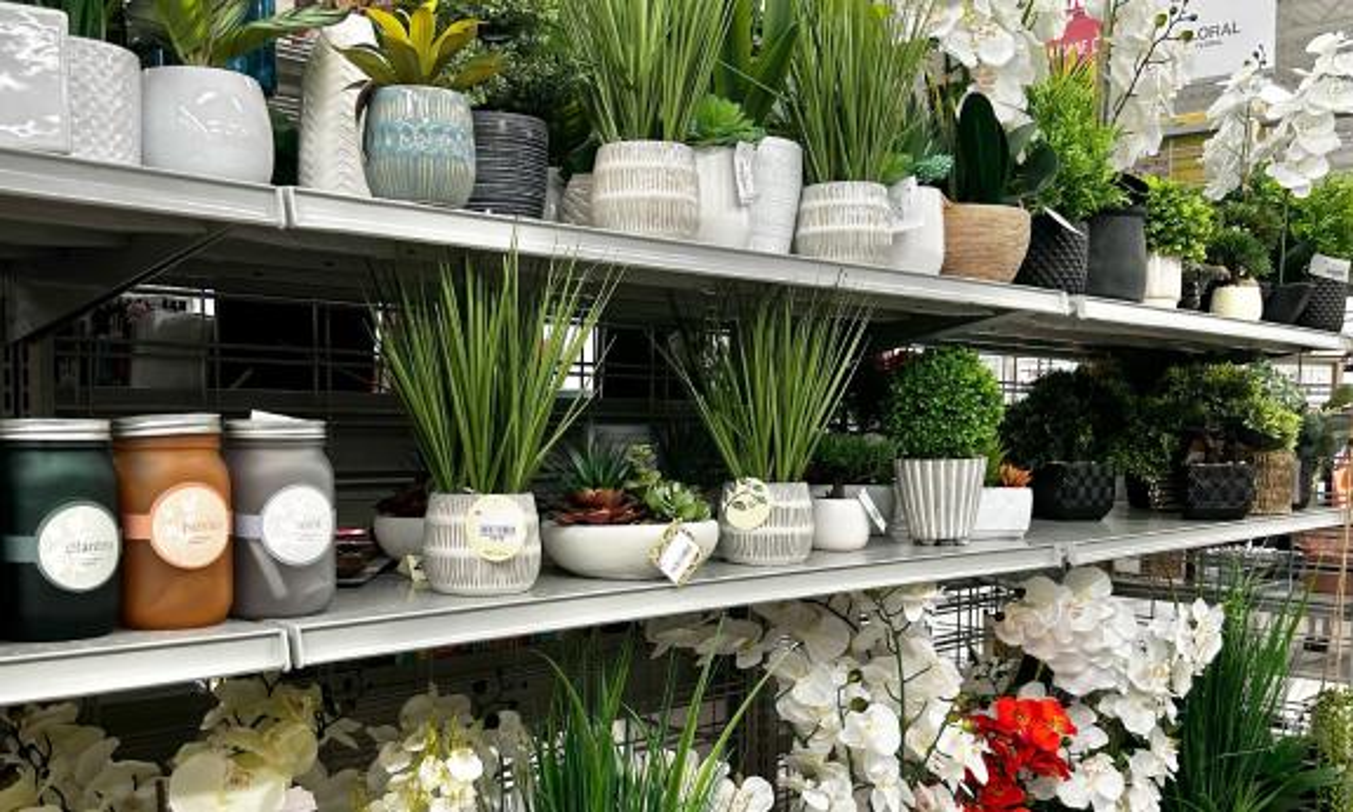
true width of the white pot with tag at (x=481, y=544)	11 cm.
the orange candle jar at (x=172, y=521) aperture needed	9 cm.
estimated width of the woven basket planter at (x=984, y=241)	11 cm.
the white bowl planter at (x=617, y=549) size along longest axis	18 cm.
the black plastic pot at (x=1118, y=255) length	13 cm.
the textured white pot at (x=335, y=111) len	17 cm.
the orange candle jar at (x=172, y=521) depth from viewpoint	162 cm.
